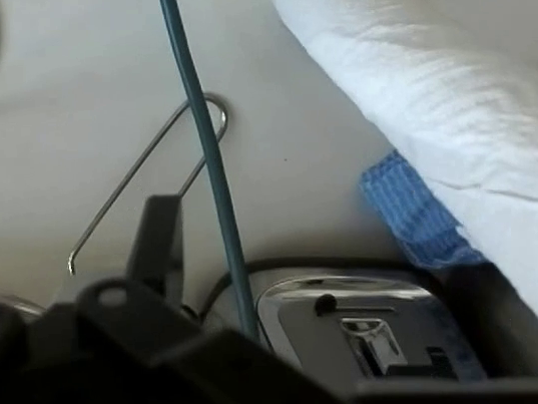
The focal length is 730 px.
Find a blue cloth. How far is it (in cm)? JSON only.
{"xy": [423, 226], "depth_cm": 46.6}
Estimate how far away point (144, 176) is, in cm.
44.3
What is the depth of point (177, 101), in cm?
42.7
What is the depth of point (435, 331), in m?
0.47
